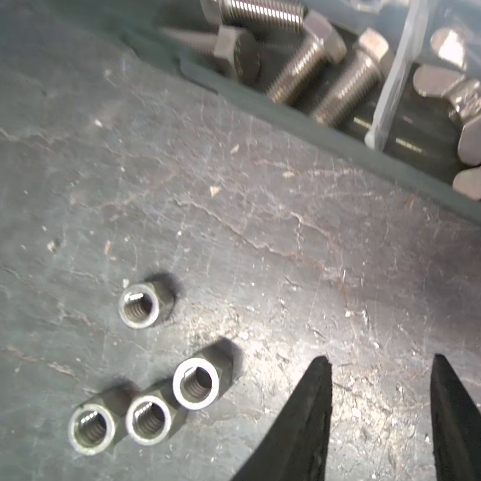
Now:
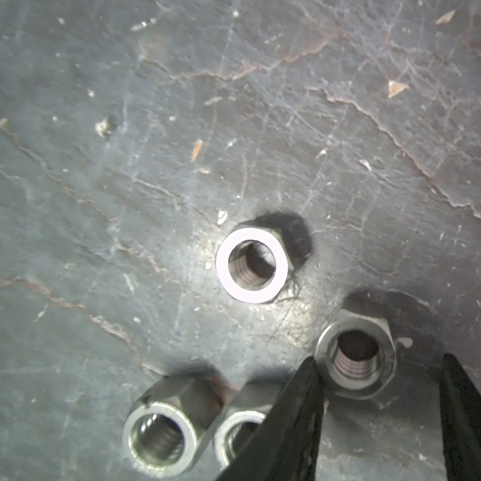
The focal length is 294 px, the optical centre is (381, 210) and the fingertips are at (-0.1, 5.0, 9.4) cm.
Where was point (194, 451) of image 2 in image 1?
[113, 432]
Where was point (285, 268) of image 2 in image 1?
[157, 304]
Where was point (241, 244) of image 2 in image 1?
[132, 296]
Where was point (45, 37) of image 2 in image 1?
[17, 203]
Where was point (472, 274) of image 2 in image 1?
[275, 285]
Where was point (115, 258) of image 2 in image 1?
[62, 323]
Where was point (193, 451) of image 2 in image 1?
[113, 432]
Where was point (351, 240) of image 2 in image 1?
[202, 280]
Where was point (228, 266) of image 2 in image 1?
[124, 311]
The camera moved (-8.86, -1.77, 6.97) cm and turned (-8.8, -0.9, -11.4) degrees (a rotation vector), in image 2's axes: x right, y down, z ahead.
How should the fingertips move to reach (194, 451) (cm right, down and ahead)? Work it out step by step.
Match in image 1: (113, 432)
Lens distortion: small
Without the rotation = (113, 432) rotated by (8.8, 0.9, 11.4) degrees = (112, 317)
Shift in y = 317 − 451 = -134 px
Pixels from centre = 317 − 210 = 107 px
Depth = (focal length × move down − pixels from centre × move ahead) / shift = (294 × (-1.77) − 107 × 6.97) / (-134) = (-520.38 − 745.79) / (-134) = -1266.17 / (-134) = 9.4 cm
Right of the camera ≈ -5.9 cm
Down from the camera ≈ 7.2 cm
Offset = (right, down, depth) − fingertips = (-5.9, 7.2, 9.4) − (-0.1, 5.0, 9.4) = (-5.8, 2.2, 0.0) cm
Between the fingers? no
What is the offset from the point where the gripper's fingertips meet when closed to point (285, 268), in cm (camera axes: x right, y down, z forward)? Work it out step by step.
Match in image 1: (157, 304)
Lens distortion: small
Without the rotation = (157, 304) rotated by (8.8, 0.9, 11.4) degrees = (160, 212)
Shift in x = 160 − 285 = -125 px
Pixels from centre = 160 − 381 = -221 px
Depth = (focal length × move right − pixels from centre × move ahead) / shift = (294 × (-8.86) − (-221) × 6.97) / (-125) = (-2604.84 − (-1540.37)) / (-125) = -1064.47 / (-125) = 8.5 cm
Right of the camera = (x − centre x) × depth / focal length = (285 − 381) × 8.5 / 294 = -2.8 cm
Down from the camera = (y − centre y) × depth / focal length = (268 − 210) × 8.5 / 294 = 1.7 cm
Offset = (right, down, depth) − fingertips = (-2.8, 1.7, 8.5) − (-0.1, 5.0, 9.4) = (-2.7, -3.3, -0.9) cm
Between the fingers? no
